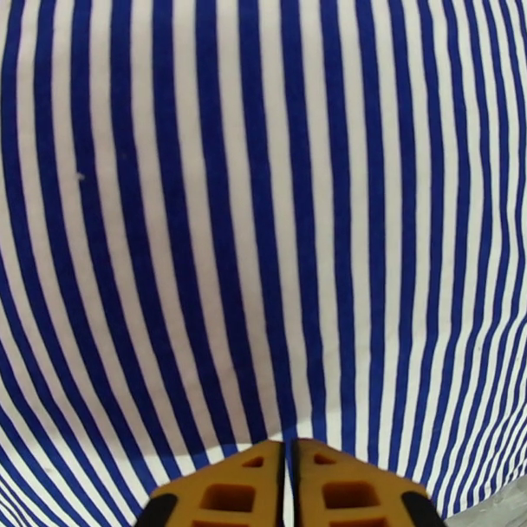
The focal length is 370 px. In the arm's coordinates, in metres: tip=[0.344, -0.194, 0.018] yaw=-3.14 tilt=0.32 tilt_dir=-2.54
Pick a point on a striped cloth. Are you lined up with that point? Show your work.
Striped cloth: at (347, 224)
Where the gripper would land: (288, 424)
Error right in the picture: about 0.014 m
Error up in the picture: about 0.059 m
Picture right, in the arm's axes = (cos(yaw), sin(yaw)) = (cos(-3.14), sin(-3.14)) = (-1.000, -0.002)
Picture up, in the arm's axes = (-sin(yaw), cos(yaw)) = (0.002, -1.000)
Move = error right * picture right + error up * picture up = 0.014 * (-1.000, -0.002) + 0.059 * (0.002, -1.000) = (-0.014, -0.059) m
Goal = tip + move = (0.344, -0.194) + (-0.014, -0.059) = (0.330, -0.253) m
Distance to move = sqrt((-0.014)^2 + (-0.059)^2) = 0.061 m
Lined up (within 0.02 m)? 0.061 >= 0.02, so no
